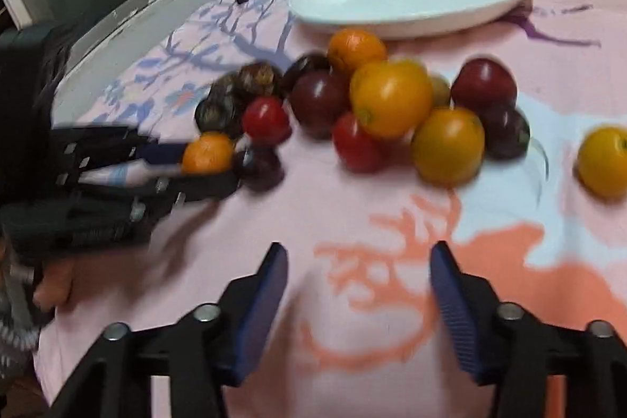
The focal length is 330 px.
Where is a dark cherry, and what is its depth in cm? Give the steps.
Pixel: (258, 168)
Opposite edges: (248, 147), (269, 190)
Size in the image = √((269 - 248)² + (190 - 147)²) = 48 px
Physical size ≈ 2.8 cm
Depth = focal length · physical size / size in the image = 330 · 2.8 / 48 = 19.2 cm
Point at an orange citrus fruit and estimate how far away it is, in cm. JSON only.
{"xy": [609, 151], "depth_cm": 11.5}
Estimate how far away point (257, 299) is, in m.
0.088
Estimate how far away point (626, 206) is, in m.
0.123
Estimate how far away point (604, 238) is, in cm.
11.8
